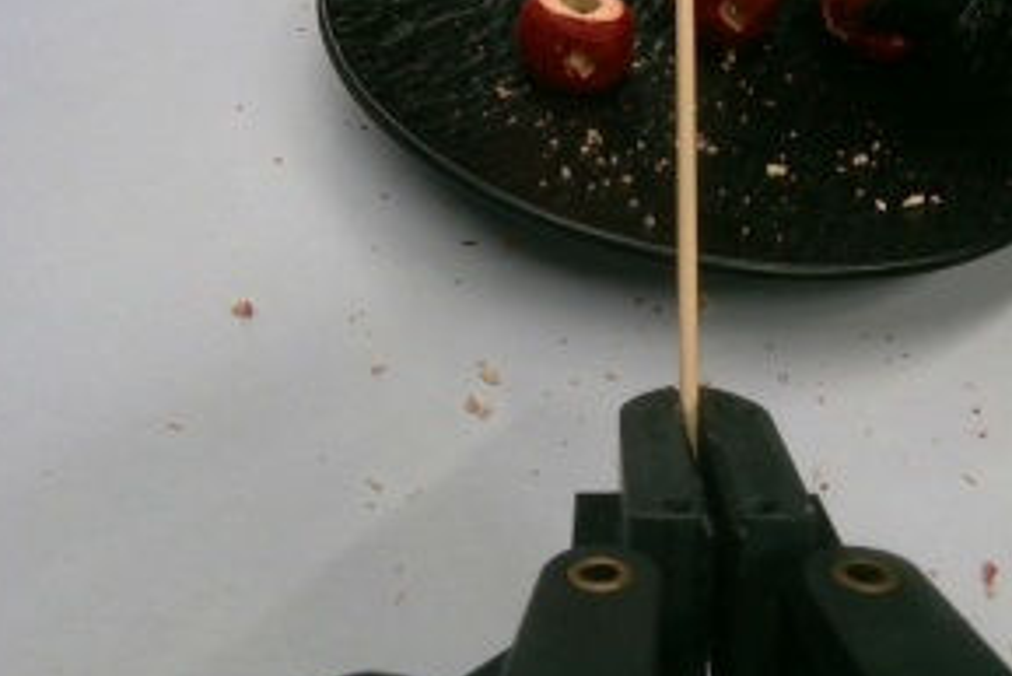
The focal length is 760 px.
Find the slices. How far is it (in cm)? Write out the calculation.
Pixel: (576, 33)
Opposite edges: (516, 42), (632, 42)
Size in pixels = 632 − 516 = 116 px
Actual size ≈ 2.9 cm
Depth = focal length × actual size ÷ size in pixels = 760 × 2.9 ÷ 116 = 19.0 cm
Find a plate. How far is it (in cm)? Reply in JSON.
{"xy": [950, 183], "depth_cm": 18.1}
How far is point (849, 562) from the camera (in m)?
0.07
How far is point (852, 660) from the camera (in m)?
0.06
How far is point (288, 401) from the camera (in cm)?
14.6
